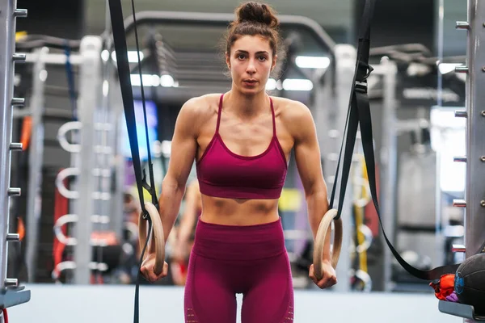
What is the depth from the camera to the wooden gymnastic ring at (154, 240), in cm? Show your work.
Edge pixels: (151, 203), (155, 275)
Actual size across the line of sight ≈ 21.5 cm
Size in pixels = √((155 − 151)² + (275 − 203)²) = 72 px
Focal length ≈ 1240 px
Distance = focal length × actual size ÷ size in pixels = 1240 × 21.5 ÷ 72 = 370.3 cm
